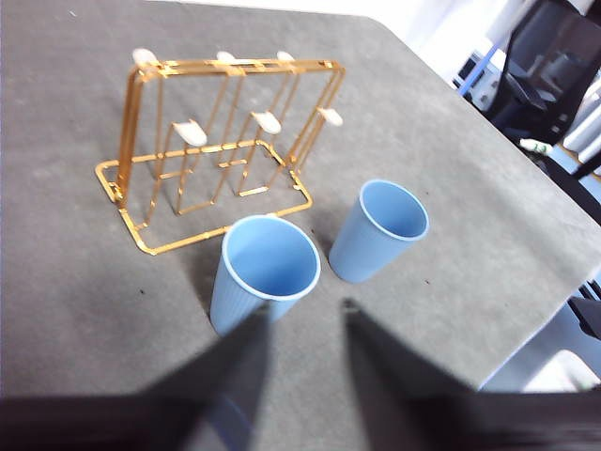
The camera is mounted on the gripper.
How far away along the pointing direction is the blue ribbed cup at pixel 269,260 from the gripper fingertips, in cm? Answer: roughly 25.5 cm
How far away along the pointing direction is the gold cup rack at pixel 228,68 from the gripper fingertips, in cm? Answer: roughly 27.4 cm
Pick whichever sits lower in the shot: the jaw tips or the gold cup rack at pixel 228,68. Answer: the jaw tips
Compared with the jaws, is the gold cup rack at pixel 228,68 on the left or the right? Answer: left
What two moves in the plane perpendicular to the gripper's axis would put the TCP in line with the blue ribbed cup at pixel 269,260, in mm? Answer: 36 mm to the left, 102 mm down
